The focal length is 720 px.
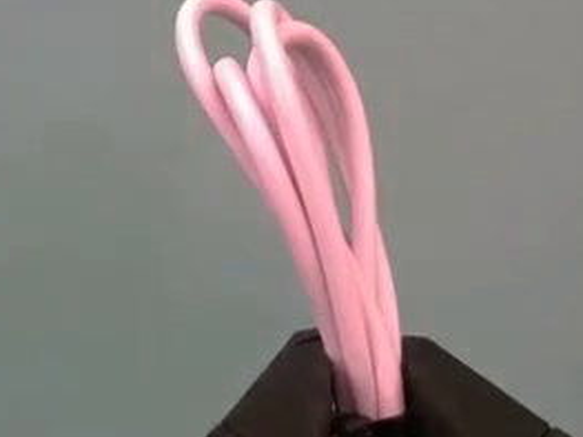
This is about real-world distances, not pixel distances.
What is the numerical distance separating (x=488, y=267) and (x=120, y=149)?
0.138 metres

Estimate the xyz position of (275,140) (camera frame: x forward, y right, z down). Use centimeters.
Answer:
(9.5, -0.2, -1.0)

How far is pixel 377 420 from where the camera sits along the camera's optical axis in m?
0.091

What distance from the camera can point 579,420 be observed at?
27.0cm

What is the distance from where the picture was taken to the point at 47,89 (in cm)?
23.5

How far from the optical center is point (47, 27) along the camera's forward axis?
23.5 centimetres

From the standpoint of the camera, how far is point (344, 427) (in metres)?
0.090

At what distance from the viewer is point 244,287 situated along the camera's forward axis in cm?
24.7

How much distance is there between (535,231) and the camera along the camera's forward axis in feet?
0.878

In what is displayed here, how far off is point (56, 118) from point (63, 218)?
3.3 cm

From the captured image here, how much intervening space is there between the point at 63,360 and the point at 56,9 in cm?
11.4

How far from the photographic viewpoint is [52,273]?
234 mm

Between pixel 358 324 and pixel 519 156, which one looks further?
pixel 519 156

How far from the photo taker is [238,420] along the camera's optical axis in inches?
2.95

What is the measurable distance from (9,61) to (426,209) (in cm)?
15.0

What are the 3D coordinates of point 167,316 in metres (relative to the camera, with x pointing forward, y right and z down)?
(0.241, -0.042, 0.033)

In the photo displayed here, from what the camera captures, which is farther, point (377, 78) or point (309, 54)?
point (377, 78)

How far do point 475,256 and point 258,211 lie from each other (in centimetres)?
8.2

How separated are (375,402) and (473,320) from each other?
18.0 cm

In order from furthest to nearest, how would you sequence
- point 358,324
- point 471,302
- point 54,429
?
1. point 471,302
2. point 54,429
3. point 358,324

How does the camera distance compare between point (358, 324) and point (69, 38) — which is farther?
point (69, 38)

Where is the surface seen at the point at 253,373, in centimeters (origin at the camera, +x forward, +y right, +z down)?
(24.7, -1.3, 5.4)

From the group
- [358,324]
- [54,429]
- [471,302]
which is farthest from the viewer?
[471,302]
